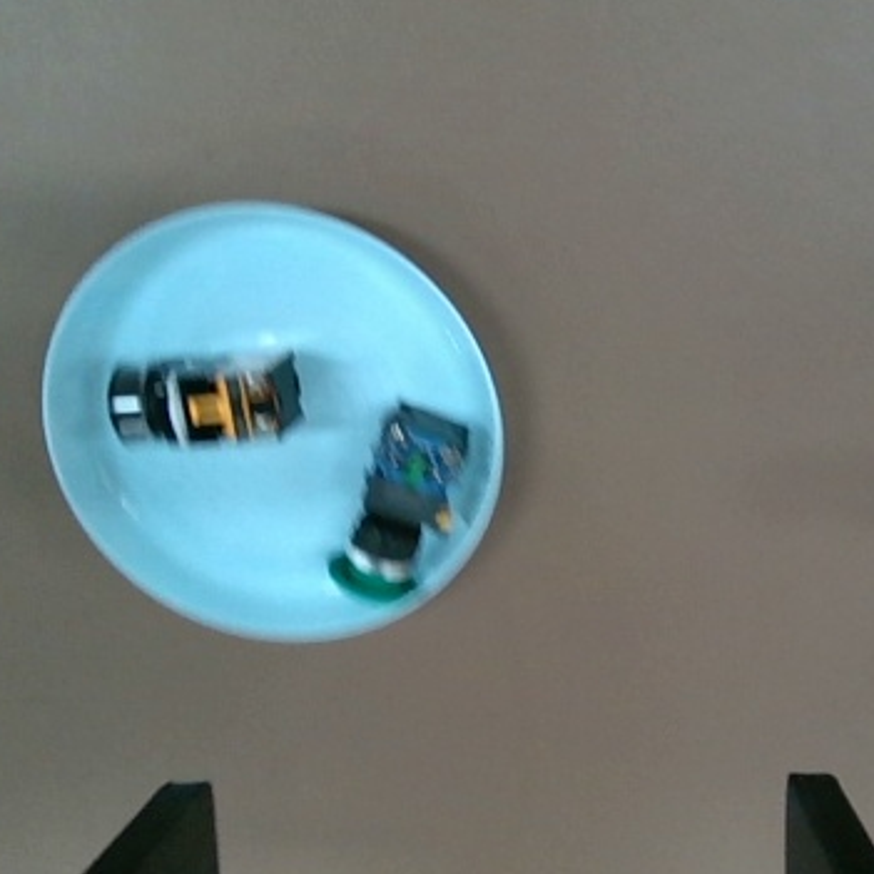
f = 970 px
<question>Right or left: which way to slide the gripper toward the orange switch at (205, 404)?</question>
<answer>left</answer>
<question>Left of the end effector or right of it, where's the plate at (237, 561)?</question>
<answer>left</answer>
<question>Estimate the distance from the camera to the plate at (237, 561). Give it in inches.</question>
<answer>17</answer>
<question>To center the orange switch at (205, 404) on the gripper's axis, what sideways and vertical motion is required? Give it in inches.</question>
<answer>left by 5, up by 2</answer>
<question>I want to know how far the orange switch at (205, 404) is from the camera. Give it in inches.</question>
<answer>15</answer>
